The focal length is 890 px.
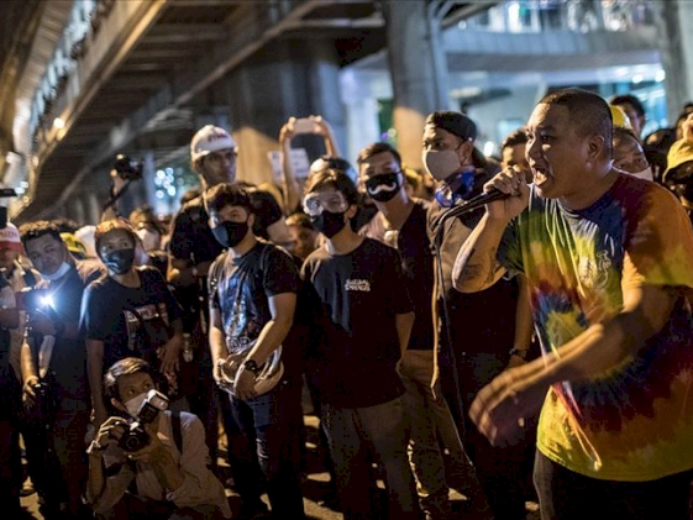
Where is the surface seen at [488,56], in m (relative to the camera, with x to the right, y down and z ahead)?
(4.41, -6.32, 27.38)

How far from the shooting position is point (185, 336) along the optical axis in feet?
20.7

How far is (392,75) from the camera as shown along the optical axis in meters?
16.0

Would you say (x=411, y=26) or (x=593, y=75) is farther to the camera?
(x=593, y=75)

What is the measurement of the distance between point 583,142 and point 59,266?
4435 mm

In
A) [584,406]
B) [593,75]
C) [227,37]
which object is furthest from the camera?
[593,75]

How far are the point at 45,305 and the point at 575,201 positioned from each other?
4.33 meters

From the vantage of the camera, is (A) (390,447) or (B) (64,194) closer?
(A) (390,447)

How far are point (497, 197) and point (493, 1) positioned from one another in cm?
1561

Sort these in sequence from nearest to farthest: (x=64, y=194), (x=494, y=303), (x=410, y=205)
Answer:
(x=494, y=303) → (x=410, y=205) → (x=64, y=194)

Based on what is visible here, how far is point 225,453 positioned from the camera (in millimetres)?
8003

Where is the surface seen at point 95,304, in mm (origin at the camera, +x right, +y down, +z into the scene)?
(-1607, 285, 5727)

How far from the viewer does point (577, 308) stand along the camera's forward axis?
2.79m

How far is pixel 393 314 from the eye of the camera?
16.1 ft

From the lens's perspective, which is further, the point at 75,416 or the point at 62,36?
the point at 62,36

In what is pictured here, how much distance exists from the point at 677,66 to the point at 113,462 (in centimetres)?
925

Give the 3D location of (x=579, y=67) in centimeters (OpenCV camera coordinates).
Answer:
(869, -717, 3279)

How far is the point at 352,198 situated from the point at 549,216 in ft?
7.12

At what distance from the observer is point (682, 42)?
1128cm

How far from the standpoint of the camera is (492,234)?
312 cm

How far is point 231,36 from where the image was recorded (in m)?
19.0

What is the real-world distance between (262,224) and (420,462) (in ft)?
7.22

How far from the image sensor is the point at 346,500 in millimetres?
4838
